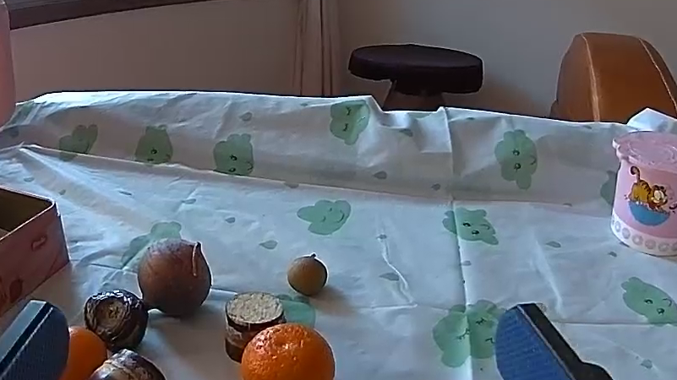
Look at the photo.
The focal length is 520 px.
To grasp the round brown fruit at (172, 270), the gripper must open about 44 millimeters.
